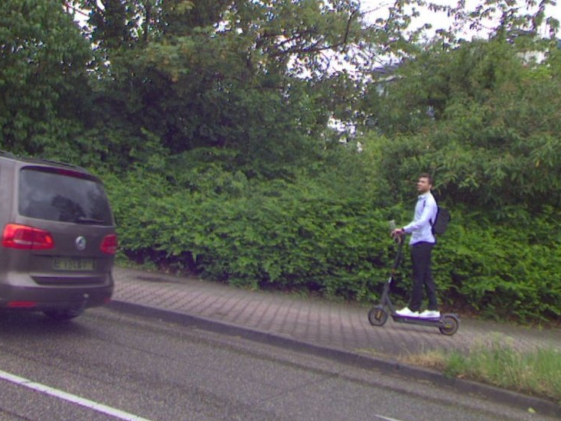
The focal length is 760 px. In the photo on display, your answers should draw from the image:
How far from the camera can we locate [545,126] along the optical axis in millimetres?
13268

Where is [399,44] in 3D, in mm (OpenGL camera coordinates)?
(2751, 3745, -17912)

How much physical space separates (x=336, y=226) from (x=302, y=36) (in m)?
5.14

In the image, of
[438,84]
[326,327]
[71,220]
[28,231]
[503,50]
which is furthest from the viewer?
[438,84]

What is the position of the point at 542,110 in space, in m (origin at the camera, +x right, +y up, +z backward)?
(4.40, 1.63, -13.18)

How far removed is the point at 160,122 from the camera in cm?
1529

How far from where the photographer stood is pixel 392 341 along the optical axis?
896 cm

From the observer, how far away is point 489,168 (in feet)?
40.4

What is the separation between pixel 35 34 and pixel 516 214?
9.10 m

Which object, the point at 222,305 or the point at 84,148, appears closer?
the point at 222,305

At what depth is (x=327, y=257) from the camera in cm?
1260

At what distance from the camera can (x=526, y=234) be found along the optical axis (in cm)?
1277

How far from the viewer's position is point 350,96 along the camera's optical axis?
18.4 metres

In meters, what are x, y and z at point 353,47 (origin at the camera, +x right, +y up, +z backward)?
(1.48, 3.26, -15.81)

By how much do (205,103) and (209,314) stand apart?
26.8 feet

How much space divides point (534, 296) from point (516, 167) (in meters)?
2.04

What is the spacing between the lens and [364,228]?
39.9 ft

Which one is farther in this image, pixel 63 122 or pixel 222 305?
pixel 63 122

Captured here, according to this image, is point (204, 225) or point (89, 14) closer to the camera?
point (204, 225)

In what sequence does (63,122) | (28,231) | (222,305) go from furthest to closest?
(63,122) → (222,305) → (28,231)

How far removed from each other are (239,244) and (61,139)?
4.18 meters

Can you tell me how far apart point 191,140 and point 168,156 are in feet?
8.93

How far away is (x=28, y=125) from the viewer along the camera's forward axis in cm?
1343
